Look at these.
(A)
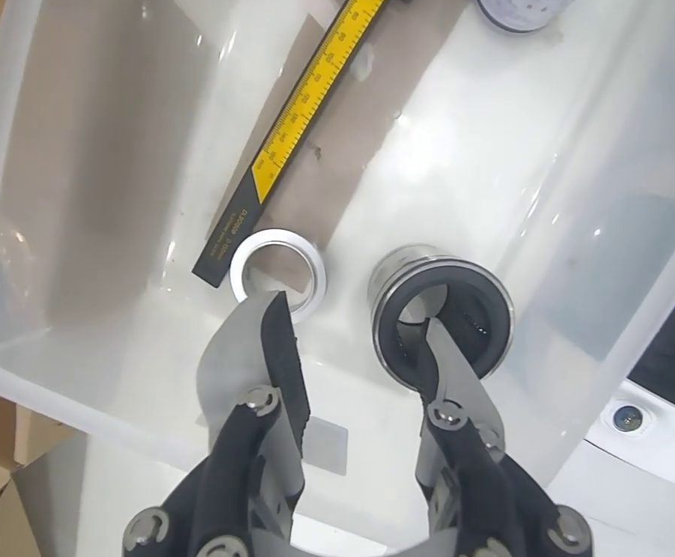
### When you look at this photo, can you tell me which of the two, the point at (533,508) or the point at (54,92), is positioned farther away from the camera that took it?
That would be the point at (54,92).

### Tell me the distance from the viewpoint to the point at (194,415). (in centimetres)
It's 13.3 cm away.

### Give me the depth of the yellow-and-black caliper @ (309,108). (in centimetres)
17.5 cm.

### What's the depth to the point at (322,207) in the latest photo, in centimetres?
19.1 cm.

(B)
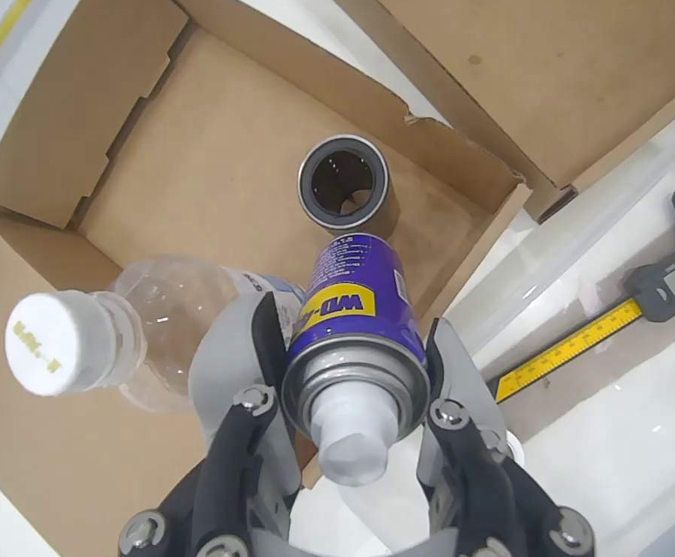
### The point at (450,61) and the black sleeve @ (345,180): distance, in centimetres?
Somewhere around 11.8 cm.

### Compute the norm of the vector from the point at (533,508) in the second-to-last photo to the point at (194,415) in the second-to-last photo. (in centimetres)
I get 11.6 cm.

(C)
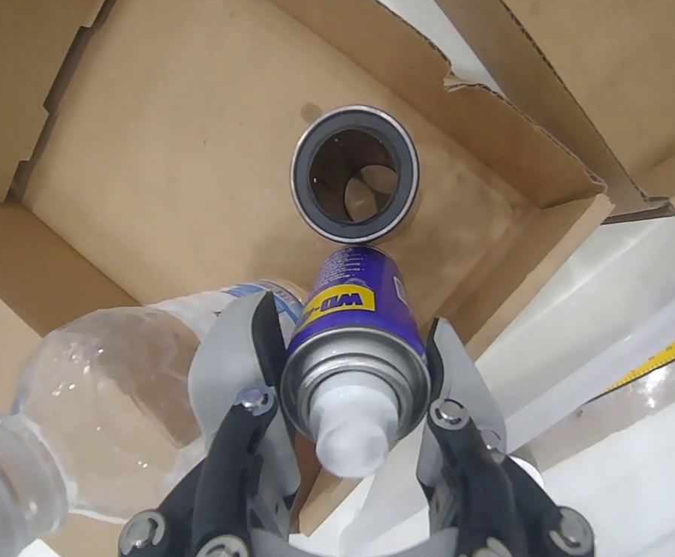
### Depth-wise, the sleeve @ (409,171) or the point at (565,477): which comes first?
The sleeve @ (409,171) is closer to the camera.

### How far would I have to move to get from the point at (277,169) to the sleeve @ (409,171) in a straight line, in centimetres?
Estimated: 10.7 cm.

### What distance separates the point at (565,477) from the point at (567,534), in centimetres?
Straight line: 18.5 cm.

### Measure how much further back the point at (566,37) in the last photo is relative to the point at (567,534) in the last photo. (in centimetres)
It's 12.1 cm deeper.

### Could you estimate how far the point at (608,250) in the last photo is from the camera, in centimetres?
Roughly 18.7 cm.

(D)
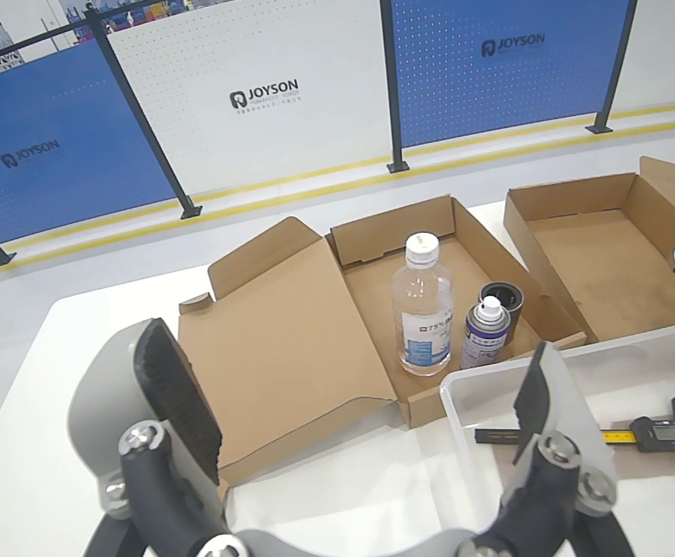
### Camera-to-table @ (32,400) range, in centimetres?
It's roughly 52.1 cm from the lens.

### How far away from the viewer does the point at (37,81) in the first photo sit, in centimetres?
Looks like 10.2 cm.

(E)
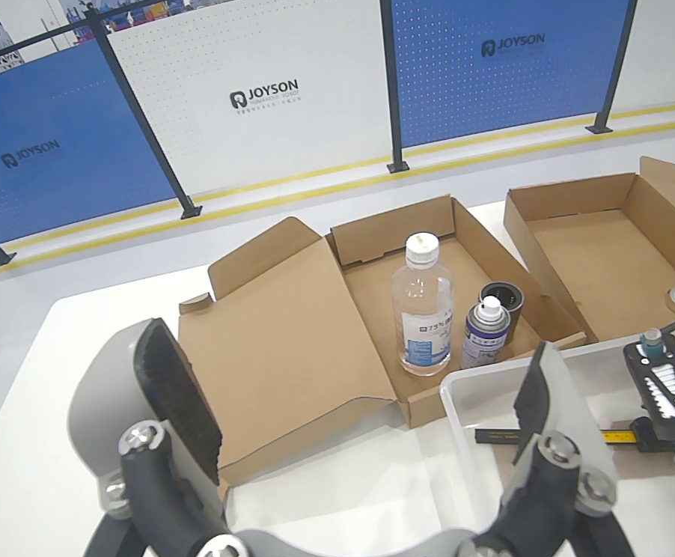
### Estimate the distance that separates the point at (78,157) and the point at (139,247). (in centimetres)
They're about 65.1 cm apart.

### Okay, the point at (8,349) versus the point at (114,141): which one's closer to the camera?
The point at (8,349) sits closer.

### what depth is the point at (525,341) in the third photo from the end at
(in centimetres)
The point at (525,341) in the third photo from the end sits about 20.0 cm away.

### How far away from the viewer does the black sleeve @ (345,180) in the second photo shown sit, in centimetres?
Somewhere near 24.3 cm.

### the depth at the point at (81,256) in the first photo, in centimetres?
It's 14.4 cm away.

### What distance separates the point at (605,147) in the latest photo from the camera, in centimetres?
I'd estimate 228.9 cm.

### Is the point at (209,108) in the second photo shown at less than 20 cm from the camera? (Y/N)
N

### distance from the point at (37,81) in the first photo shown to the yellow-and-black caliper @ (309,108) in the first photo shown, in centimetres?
Close to 10.3 cm.

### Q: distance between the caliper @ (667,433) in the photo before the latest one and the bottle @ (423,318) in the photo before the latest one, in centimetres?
Approximately 27.3 cm.

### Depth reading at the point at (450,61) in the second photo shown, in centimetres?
Close to 26.2 cm.

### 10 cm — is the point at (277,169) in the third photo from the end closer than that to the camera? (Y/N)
N

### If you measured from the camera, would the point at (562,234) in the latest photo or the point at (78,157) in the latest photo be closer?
Going with the point at (562,234) in the latest photo.

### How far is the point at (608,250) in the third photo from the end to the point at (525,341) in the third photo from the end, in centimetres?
I get 6.5 cm.

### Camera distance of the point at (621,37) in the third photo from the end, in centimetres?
Around 17.7 cm.

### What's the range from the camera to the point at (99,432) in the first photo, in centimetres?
Approximately 11.4 cm.

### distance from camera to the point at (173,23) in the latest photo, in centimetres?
The depth is 199.5 cm.

